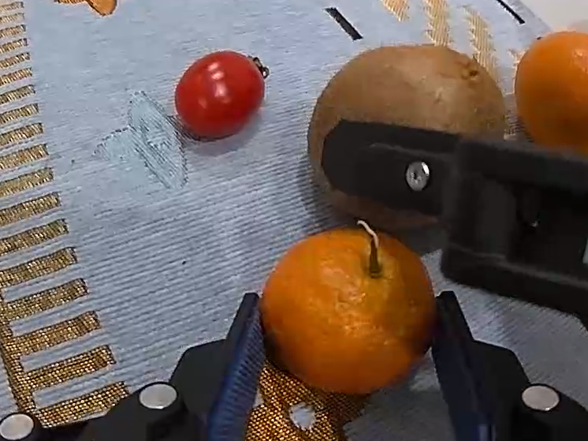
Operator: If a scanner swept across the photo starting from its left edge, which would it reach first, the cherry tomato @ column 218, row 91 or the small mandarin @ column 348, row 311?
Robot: the cherry tomato
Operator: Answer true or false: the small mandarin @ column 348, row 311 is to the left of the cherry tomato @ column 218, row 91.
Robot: false
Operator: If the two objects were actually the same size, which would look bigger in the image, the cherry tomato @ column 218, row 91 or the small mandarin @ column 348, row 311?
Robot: the small mandarin
